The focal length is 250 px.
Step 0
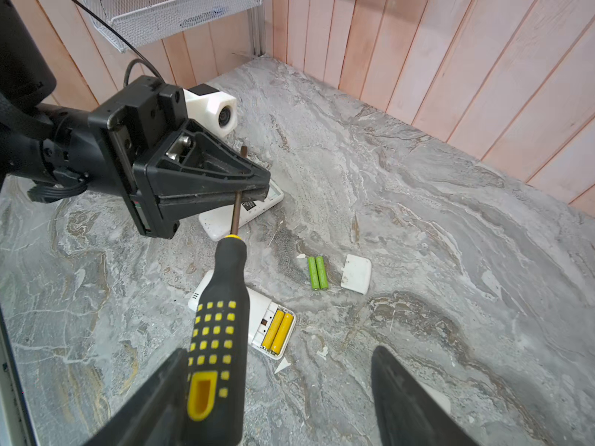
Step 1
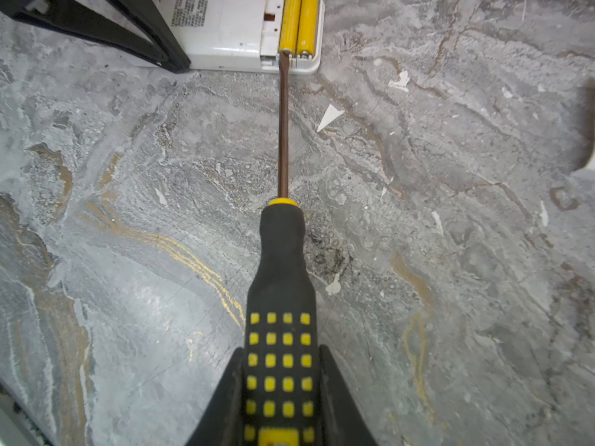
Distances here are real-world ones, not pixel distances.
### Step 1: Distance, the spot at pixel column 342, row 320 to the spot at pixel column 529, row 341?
0.090 metres

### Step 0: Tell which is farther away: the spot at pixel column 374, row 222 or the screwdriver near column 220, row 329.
the spot at pixel column 374, row 222

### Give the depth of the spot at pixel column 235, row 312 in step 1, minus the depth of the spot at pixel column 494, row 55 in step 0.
-0.287 metres

